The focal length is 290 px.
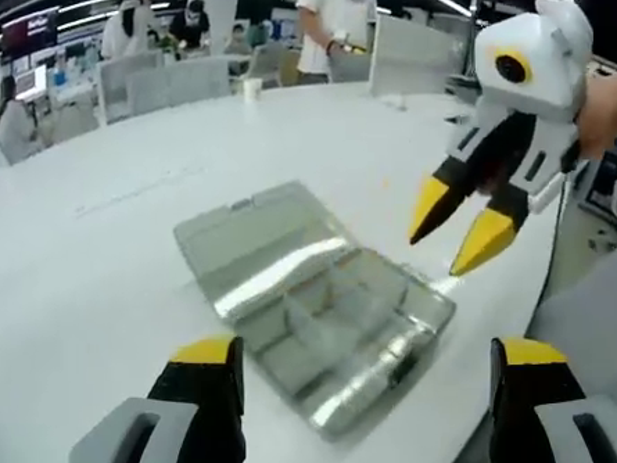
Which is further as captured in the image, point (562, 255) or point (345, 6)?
point (562, 255)

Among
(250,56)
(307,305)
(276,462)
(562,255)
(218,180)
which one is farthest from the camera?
(250,56)

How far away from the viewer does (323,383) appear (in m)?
0.23

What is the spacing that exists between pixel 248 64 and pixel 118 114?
1907mm

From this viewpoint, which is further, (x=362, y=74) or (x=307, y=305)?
(x=362, y=74)

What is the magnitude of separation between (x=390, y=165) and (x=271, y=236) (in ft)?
1.21

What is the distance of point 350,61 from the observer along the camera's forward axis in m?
1.37

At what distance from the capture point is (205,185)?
49.0 cm

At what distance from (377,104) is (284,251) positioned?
93.6cm

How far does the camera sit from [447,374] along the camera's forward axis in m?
0.23

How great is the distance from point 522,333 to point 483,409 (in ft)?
0.37

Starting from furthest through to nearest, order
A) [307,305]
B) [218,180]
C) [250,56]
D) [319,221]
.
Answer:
[250,56], [218,180], [319,221], [307,305]

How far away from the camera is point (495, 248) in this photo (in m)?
0.15

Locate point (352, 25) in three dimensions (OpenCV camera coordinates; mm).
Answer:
(185, -1060, 1239)

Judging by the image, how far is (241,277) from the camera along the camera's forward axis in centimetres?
26.7

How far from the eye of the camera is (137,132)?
0.75m

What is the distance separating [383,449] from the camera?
0.18m

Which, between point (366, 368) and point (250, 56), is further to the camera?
point (250, 56)

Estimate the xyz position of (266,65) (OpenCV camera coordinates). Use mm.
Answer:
(-472, -1612, 2570)

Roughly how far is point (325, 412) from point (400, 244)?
0.24 meters

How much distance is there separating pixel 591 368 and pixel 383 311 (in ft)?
0.66

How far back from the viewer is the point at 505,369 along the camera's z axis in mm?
73

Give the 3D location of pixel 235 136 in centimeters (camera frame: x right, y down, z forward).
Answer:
(-18.9, -23.1, 69.1)
